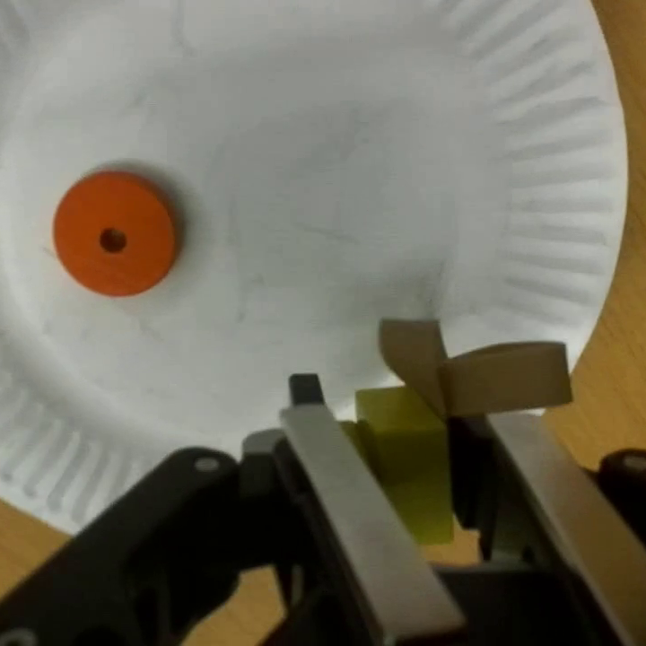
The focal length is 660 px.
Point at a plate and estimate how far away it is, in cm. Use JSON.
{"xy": [308, 180], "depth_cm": 19.9}
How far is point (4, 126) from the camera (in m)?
0.190
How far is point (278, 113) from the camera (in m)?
0.193
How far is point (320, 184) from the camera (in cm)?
20.0
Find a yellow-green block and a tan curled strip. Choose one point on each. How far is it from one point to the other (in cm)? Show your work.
Yellow-green block: pixel (420, 449), depth ≈ 13.1 cm
Tan curled strip: pixel (505, 379), depth ≈ 12.2 cm
Difference in the image plane ≈ 2.0 cm
Depth difference = 13.1 - 12.2 = 0.9 cm
Total distance = √(difference in the image plane² + depth difference²) = √(2.0² + 0.9²) = 2.2 cm
